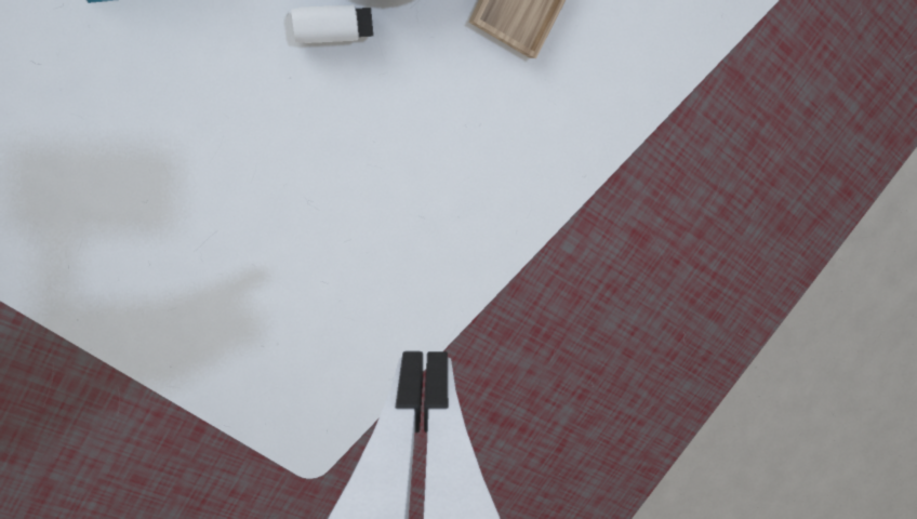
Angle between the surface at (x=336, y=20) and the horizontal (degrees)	4
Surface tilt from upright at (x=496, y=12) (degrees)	90
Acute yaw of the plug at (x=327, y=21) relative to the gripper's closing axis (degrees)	4
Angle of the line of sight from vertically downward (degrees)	24
